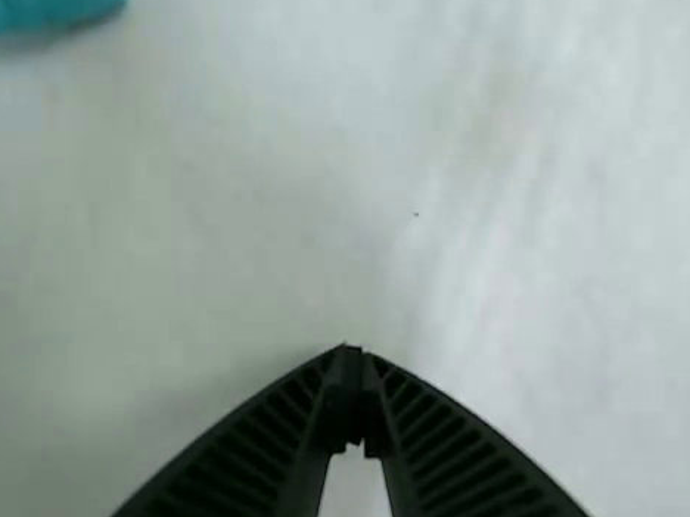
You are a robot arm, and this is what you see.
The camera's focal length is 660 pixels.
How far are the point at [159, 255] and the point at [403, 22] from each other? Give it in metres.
0.067 metres
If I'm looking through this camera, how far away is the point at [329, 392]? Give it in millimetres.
113 millimetres
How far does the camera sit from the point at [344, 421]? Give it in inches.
4.6 inches
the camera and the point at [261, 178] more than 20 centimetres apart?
No
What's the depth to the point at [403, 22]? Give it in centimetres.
12.7 centimetres
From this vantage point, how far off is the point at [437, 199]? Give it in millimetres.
129 millimetres
